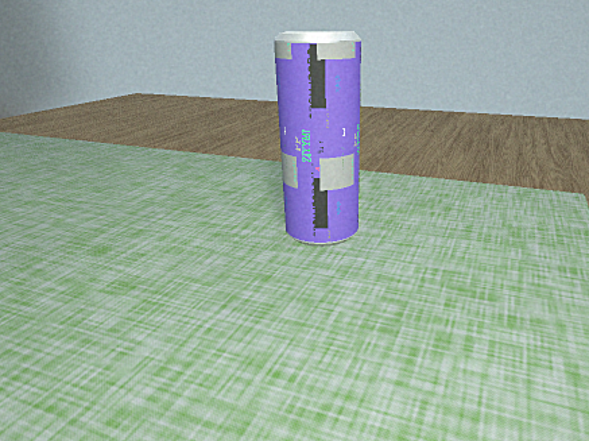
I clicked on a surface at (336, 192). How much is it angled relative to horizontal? Roughly 90°.
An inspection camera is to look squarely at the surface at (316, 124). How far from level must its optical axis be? Roughly 0°.
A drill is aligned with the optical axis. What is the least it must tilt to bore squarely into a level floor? Roughly 67°.
